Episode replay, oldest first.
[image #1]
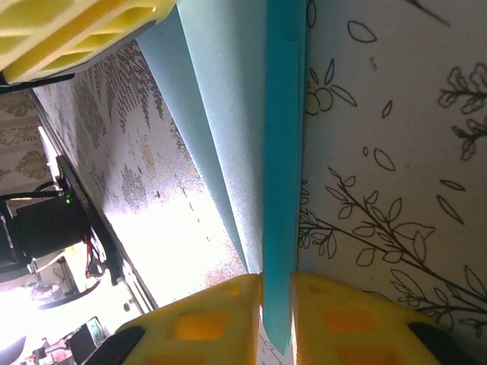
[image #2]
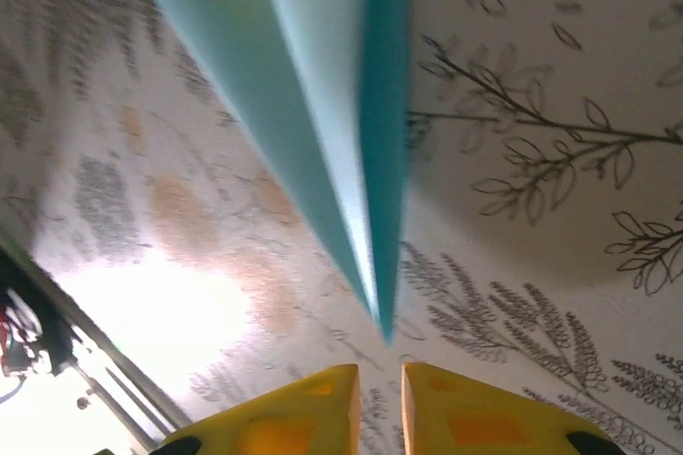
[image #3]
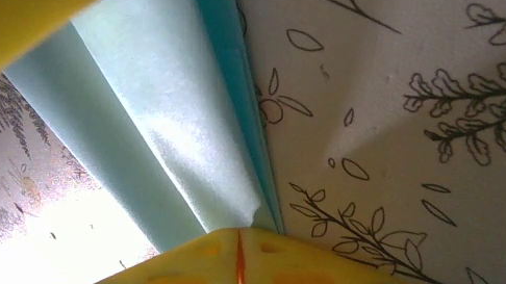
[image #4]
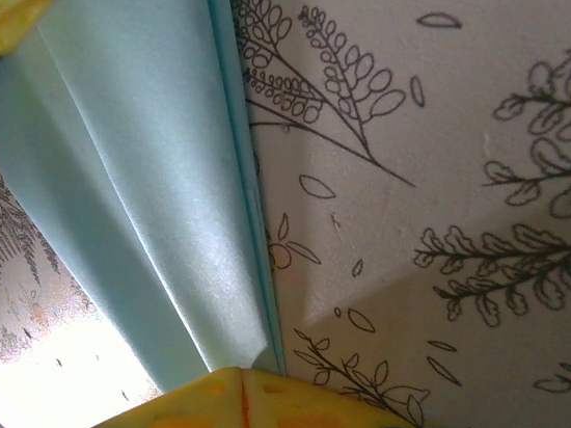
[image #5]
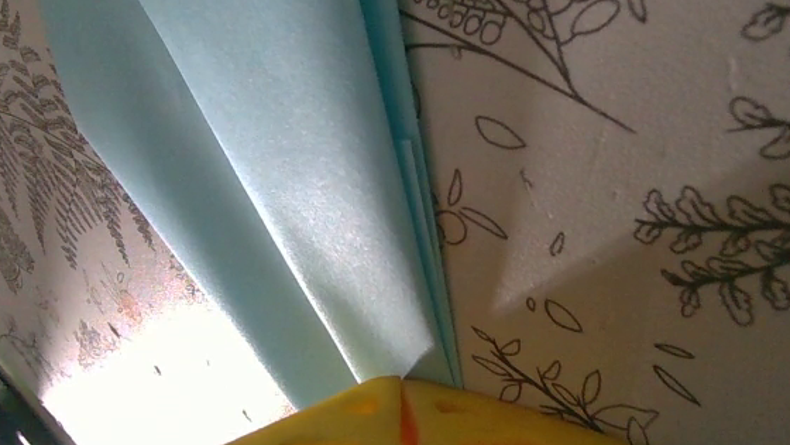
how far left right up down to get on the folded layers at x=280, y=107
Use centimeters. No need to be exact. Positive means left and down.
2, -5
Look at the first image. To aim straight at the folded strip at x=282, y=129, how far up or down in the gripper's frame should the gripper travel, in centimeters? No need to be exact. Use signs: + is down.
-5
